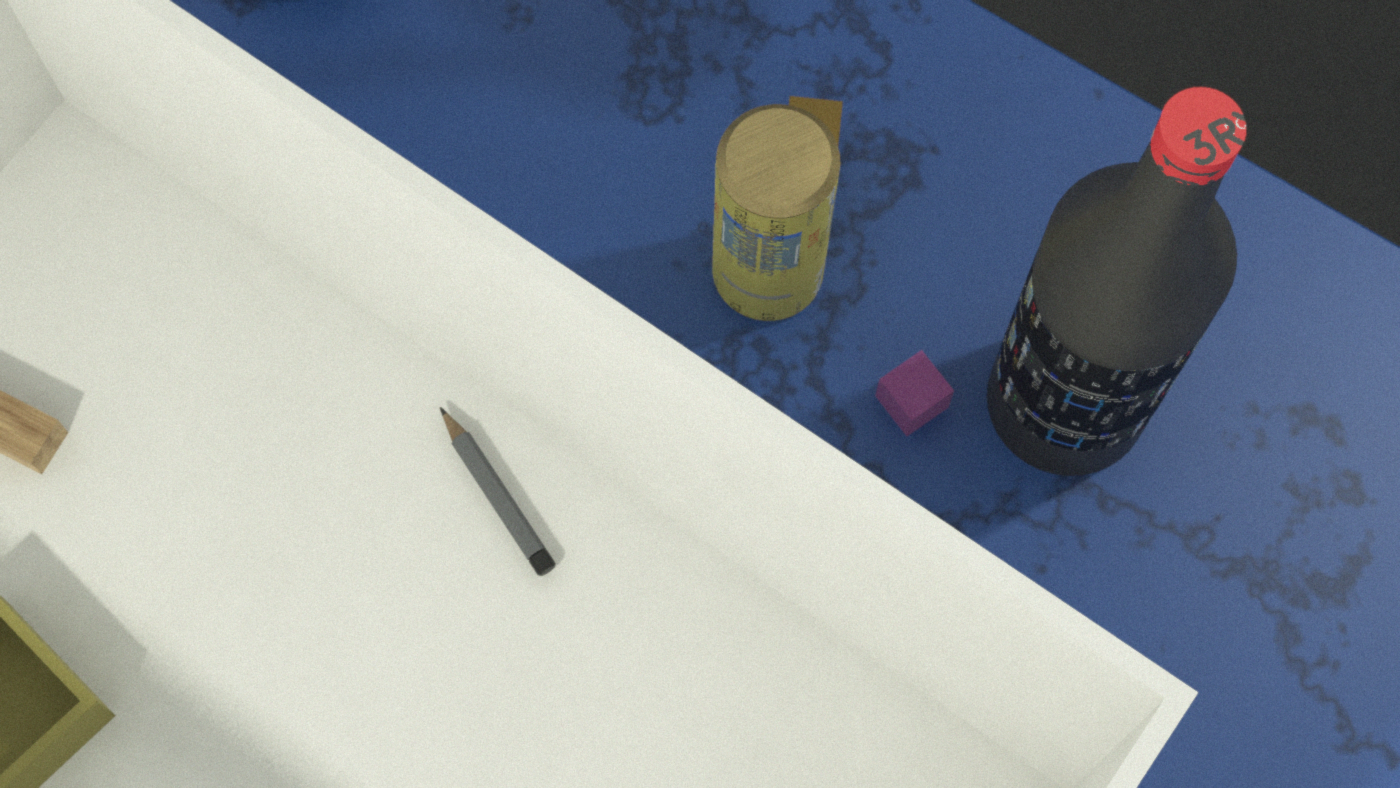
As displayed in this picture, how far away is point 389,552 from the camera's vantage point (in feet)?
3.49

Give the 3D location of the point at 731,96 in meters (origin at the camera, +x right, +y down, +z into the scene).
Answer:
(0.016, -0.146, 1.142)

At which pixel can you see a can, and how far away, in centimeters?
(773, 210), 97.9 centimeters

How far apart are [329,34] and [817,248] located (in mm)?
286

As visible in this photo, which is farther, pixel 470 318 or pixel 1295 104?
pixel 1295 104

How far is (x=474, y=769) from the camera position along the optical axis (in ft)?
3.39

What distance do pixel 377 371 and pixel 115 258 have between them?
140 millimetres

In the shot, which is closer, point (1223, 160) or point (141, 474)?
point (1223, 160)

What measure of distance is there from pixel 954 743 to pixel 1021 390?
161 mm

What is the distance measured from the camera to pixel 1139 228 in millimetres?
865

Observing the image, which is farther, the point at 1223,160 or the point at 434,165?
the point at 434,165

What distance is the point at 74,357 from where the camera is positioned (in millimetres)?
1093

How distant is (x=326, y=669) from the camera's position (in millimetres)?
1047

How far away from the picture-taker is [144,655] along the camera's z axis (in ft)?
3.44

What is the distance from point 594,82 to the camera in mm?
1144

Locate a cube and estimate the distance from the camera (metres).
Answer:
(914, 393), 1.067 metres

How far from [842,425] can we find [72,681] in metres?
0.37

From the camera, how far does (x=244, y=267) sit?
1.11 meters

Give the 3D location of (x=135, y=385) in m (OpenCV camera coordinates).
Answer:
(-0.265, -0.004, 1.089)
